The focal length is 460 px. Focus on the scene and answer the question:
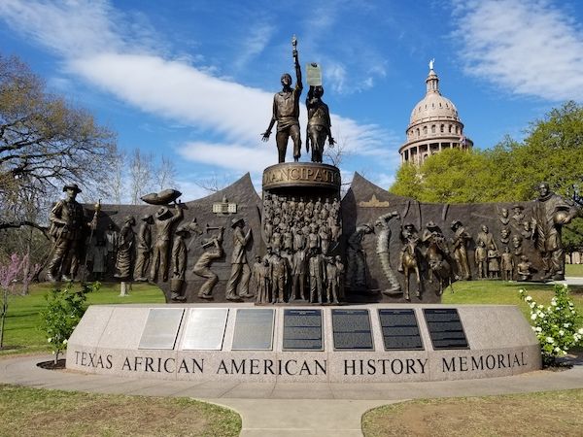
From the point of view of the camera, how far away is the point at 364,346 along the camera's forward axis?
29.8 feet

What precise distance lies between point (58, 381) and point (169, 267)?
195 inches

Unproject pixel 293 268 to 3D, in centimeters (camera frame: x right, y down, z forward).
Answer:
(6, 126, 1155)

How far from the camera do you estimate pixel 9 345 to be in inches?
623

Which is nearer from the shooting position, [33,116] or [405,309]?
[405,309]

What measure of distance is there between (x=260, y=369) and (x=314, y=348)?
1.11m

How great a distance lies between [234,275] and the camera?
13367 millimetres

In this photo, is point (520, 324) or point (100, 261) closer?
point (520, 324)

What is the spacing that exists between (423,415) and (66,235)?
10.3 m

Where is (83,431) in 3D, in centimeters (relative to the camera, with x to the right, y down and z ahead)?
(-270, 277, 597)

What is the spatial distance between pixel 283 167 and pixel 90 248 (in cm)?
598

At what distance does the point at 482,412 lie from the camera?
6793mm

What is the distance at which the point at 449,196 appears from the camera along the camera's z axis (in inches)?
1940

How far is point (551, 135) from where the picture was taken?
29.2 metres

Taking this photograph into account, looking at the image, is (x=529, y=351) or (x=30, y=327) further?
(x=30, y=327)

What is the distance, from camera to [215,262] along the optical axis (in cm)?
1359

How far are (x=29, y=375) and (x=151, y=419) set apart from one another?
195 inches

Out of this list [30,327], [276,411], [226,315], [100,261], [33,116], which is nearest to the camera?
[276,411]

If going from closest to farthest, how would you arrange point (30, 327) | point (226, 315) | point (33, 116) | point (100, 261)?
point (226, 315)
point (100, 261)
point (30, 327)
point (33, 116)

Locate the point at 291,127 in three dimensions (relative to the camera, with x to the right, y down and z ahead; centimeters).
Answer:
(1, -277, 1405)

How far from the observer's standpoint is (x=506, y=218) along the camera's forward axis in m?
13.8

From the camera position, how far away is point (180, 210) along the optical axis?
13836 millimetres

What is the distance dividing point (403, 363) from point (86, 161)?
25.1 metres
